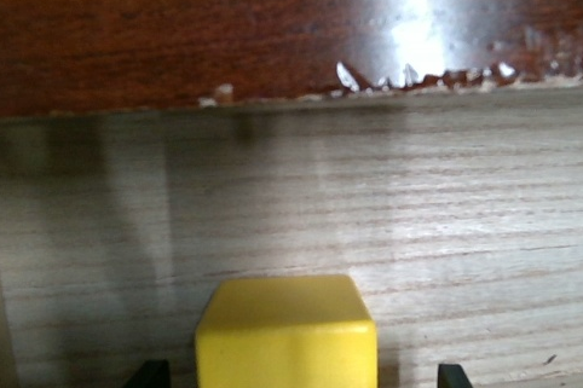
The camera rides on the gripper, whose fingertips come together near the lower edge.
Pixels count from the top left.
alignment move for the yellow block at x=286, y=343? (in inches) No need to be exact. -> 0 inches to the left, 1 inch up
